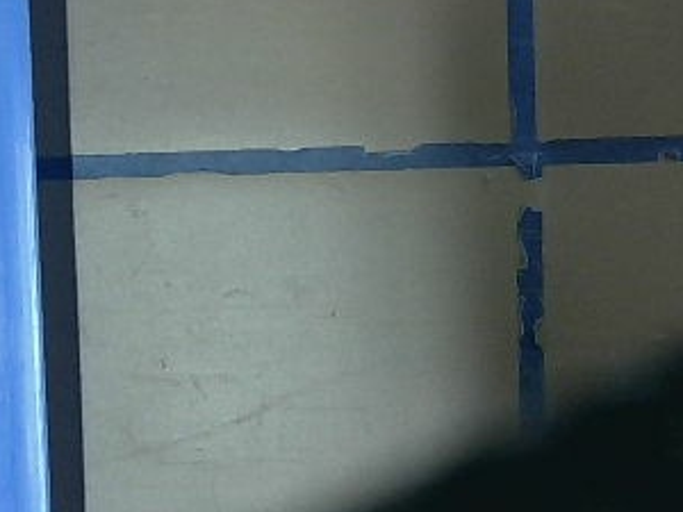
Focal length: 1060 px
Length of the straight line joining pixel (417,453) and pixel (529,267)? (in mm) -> 90 millimetres.
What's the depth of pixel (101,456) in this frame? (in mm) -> 458 millimetres.
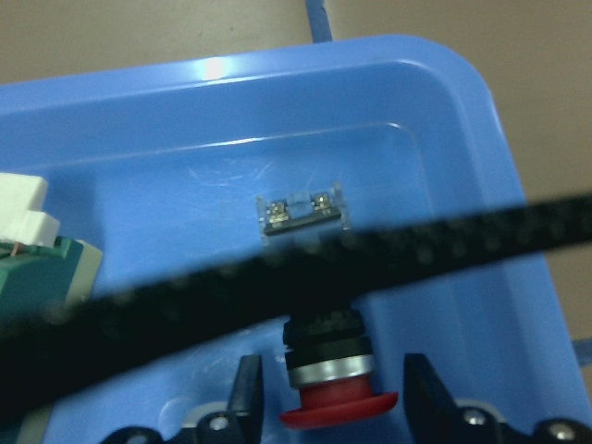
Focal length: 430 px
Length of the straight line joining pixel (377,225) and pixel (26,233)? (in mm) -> 129 millimetres.
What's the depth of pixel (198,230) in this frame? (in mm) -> 181 millimetres.
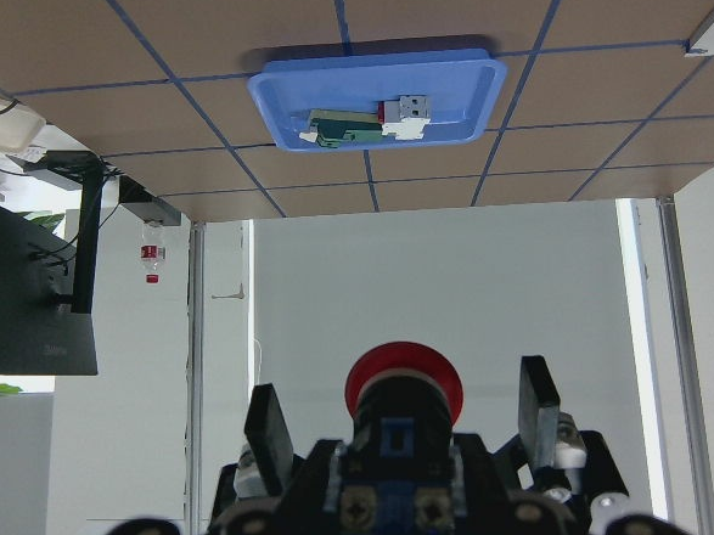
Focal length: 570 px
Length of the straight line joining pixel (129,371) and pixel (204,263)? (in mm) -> 1288 millimetres.
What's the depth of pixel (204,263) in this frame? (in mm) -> 1452 millimetres.
